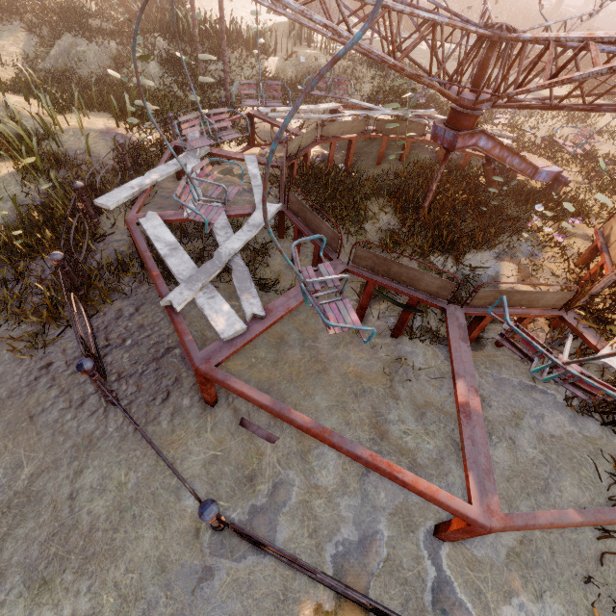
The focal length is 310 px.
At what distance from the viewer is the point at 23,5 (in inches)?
514

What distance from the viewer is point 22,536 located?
2994 millimetres

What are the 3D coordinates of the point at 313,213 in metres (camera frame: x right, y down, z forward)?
(0.09, -1.55, 5.02)

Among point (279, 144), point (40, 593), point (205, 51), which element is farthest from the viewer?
point (205, 51)

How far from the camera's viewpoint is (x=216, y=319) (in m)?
3.78

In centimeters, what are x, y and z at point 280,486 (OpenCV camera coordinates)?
(-32, 205, 354)

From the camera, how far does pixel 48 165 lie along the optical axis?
7227 millimetres

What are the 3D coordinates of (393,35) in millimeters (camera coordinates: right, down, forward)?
(919, -2945, 3324)

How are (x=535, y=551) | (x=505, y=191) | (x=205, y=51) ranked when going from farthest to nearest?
(x=205, y=51)
(x=505, y=191)
(x=535, y=551)

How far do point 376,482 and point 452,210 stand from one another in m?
6.40

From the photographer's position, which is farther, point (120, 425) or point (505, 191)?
point (505, 191)

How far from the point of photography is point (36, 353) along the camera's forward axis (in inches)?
167

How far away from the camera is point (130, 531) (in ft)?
10.2

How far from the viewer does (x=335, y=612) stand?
2893mm

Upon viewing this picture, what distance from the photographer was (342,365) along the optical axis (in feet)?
16.0

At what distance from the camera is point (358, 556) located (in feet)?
10.5

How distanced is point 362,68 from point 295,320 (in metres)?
14.4

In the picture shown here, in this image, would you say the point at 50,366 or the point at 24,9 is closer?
the point at 50,366

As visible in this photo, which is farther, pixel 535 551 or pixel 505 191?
pixel 505 191

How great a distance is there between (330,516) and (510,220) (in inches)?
306

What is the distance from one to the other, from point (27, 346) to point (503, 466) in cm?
658

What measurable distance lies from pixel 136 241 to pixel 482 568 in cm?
601

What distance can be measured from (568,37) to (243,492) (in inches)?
198
